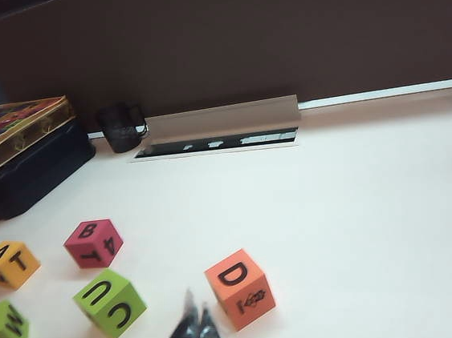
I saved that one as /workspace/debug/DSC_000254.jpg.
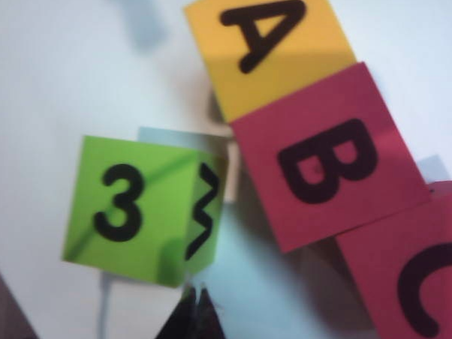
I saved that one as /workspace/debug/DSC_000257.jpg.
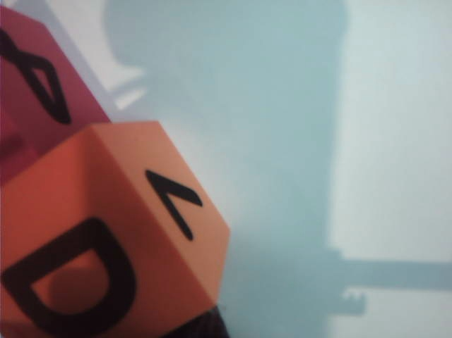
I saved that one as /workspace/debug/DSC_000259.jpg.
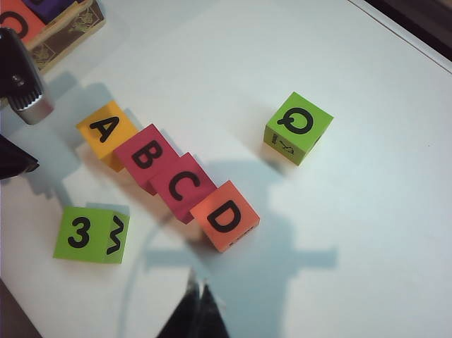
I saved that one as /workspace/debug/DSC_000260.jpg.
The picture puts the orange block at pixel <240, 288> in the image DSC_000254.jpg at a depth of 36.3 cm.
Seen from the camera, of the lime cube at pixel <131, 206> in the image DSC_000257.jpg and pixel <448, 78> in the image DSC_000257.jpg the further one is pixel <448, 78> in the image DSC_000257.jpg.
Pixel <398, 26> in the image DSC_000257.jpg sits 16.1 cm from the camera.
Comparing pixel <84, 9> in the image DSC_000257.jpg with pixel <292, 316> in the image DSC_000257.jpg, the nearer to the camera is pixel <292, 316> in the image DSC_000257.jpg.
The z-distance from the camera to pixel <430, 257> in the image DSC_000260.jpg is 34.3 cm.
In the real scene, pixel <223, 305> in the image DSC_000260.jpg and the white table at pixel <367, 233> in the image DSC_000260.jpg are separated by 17.4 cm, point to point.
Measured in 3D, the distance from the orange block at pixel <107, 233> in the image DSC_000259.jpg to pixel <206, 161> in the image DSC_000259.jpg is 5.6 cm.
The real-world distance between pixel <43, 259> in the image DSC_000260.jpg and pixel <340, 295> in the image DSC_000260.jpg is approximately 32.5 cm.
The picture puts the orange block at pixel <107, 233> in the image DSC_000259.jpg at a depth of 7.2 cm.
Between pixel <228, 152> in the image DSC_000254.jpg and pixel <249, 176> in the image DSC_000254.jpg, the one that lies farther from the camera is pixel <228, 152> in the image DSC_000254.jpg.
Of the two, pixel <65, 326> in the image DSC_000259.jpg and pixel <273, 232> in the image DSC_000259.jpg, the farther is pixel <273, 232> in the image DSC_000259.jpg.
